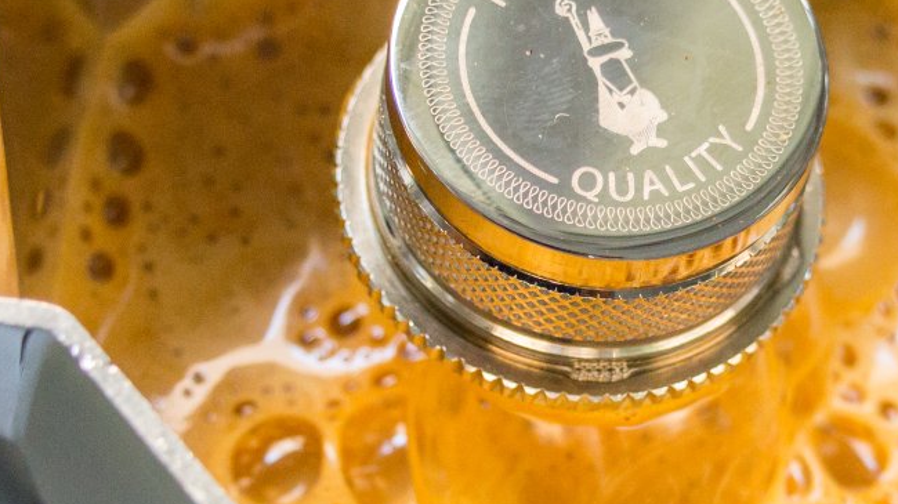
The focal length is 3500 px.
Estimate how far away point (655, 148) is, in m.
0.226
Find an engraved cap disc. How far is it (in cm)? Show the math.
Pixel: (607, 86)
Edge pixels: (395, 36), (818, 136)
Size in the image = sqrt((818 - 395)^2 + (136 - 36)^2) = 435 px
Physical size ≈ 2.8 cm
Distance from the camera = focal length * physical size / size in the image = 3500 * 2.8 / 435 = 22.5 cm
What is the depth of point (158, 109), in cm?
26.3
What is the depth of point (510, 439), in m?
0.251
